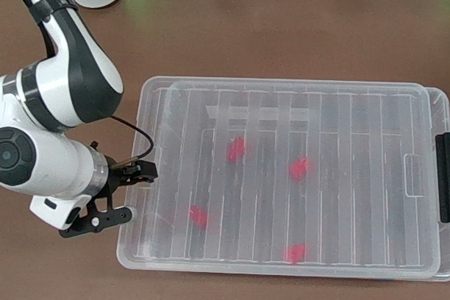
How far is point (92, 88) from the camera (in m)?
0.620
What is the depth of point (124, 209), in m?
0.747
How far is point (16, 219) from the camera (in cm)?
110.2
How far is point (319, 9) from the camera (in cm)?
128.2
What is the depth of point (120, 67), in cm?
124.2
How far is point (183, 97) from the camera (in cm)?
99.8
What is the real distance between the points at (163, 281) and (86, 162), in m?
0.451
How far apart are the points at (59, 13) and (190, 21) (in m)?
0.693
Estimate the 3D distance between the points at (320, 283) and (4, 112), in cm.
69.0
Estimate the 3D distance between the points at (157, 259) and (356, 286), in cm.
42.3
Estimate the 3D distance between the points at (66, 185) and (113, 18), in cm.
78.7
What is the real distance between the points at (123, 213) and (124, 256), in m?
0.162
